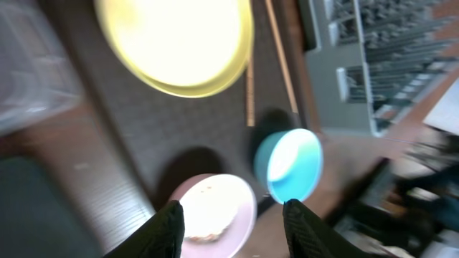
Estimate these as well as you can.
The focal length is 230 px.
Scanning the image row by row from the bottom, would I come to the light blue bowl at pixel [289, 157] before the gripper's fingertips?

No.

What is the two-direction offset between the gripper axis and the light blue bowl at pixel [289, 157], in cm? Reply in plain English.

In the end effector's frame, pointing the fingers straight at the light blue bowl at pixel [289, 157] calls for a shift of 10.1 centimetres right and 14.9 centimetres down.

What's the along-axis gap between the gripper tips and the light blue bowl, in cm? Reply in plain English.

27.1 centimetres more.

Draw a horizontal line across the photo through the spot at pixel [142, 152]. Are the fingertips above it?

No.

